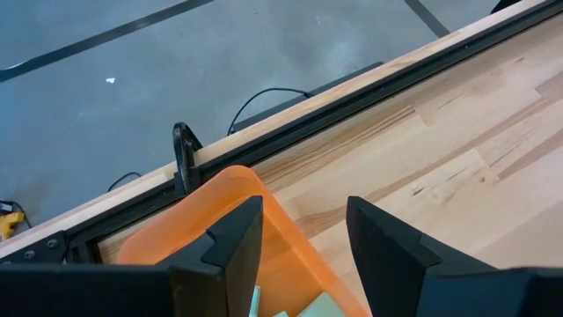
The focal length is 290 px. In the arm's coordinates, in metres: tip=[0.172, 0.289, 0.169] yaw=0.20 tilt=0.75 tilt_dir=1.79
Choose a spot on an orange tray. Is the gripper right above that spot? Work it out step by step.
Orange tray: pixel (296, 276)
Where the gripper would land: (299, 253)
Gap right in the image ≈ -0.004 m
Gap up in the image ≈ -0.020 m
Image right, in the arm's axes = (cos(yaw), sin(yaw)) = (cos(0.20), sin(0.20)) = (0.980, 0.199)
Image up, in the arm's axes = (-sin(yaw), cos(yaw)) = (-0.199, 0.980)
Move = gap right × image right + gap up × image up = -0.004 × (0.980, 0.199) + (-0.020) × (-0.199, 0.980) = (0.000, -0.020) m
New position = tip + move = (0.172, 0.289) + (0.000, -0.020) = (0.172, 0.269) m
Distance to move = √(0.000² + (-0.020)²) = 0.02000 m
Lined up (within 0.02 m)? 0.02000 ≥ 0.02, so no
